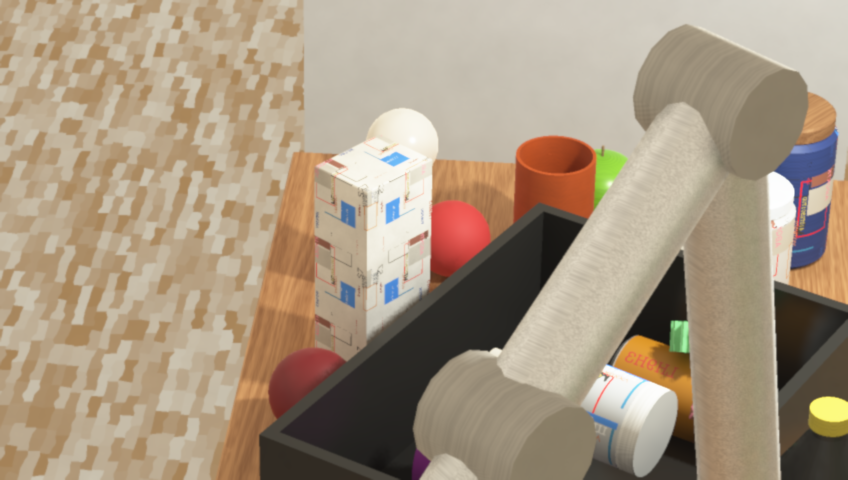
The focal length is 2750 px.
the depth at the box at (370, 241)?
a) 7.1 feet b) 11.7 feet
a
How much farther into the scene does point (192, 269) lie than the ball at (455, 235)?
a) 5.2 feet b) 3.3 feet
a
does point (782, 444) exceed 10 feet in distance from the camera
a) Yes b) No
b
